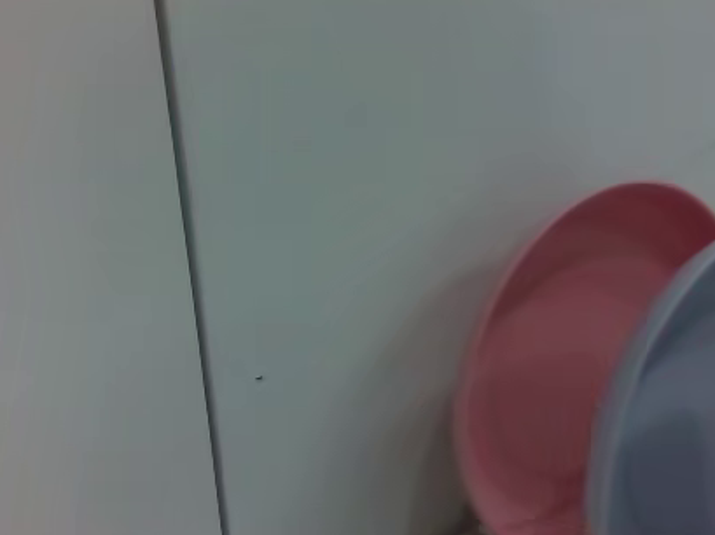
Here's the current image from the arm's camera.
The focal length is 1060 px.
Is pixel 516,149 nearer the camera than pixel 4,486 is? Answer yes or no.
no
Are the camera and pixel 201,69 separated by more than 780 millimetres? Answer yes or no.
no
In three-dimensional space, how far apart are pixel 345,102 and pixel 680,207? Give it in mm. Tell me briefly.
188 millimetres or so.
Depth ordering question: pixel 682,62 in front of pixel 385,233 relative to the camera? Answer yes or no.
no
